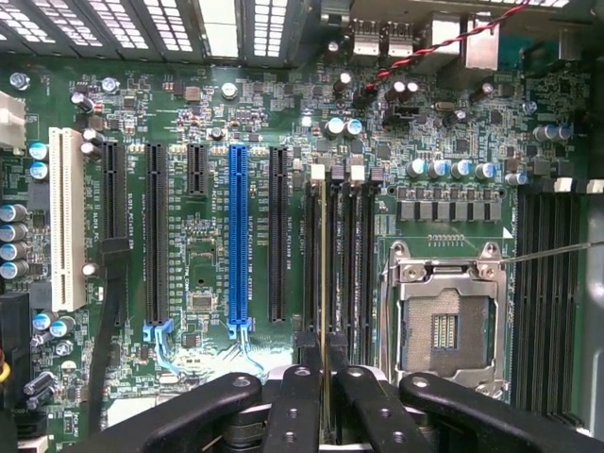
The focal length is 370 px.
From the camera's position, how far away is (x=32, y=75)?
18.3 cm

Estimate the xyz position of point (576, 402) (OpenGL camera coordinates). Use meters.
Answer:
(0.169, -0.105, -0.226)

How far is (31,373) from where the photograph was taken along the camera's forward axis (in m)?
0.188

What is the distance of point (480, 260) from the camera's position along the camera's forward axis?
0.216 meters

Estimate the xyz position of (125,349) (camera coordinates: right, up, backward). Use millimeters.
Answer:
(-92, -62, -194)

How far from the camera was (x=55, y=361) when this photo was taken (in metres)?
0.190

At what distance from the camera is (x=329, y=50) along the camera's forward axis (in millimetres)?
190

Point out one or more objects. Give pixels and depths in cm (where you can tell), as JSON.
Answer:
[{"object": "ram", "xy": [323, 284]}, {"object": "cpu socket", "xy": [444, 326], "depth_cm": 21.3}, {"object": "motherboard", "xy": [209, 274], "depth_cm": 19.8}, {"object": "end latches", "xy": [318, 172], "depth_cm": 18.2}]

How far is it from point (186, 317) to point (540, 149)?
22.6cm

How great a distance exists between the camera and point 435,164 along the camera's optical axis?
0.204m

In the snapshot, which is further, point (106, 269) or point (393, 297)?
point (393, 297)

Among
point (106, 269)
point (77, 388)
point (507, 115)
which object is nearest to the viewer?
point (106, 269)

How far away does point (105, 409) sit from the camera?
0.193 metres

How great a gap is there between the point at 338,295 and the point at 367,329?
1.02 inches

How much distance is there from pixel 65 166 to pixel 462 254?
214mm

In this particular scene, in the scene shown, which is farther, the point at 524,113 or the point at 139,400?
the point at 524,113

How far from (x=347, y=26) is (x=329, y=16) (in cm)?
1.4

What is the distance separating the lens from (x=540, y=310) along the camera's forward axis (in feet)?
0.723
